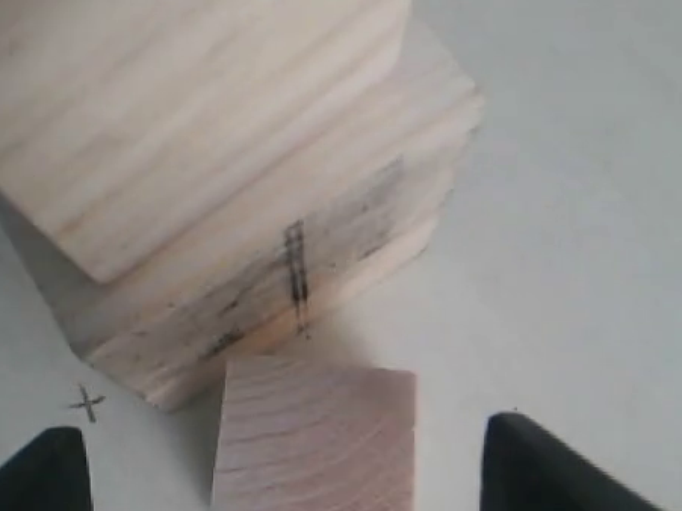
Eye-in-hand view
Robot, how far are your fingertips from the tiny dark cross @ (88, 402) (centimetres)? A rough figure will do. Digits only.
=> 8
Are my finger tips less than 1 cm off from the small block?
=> no
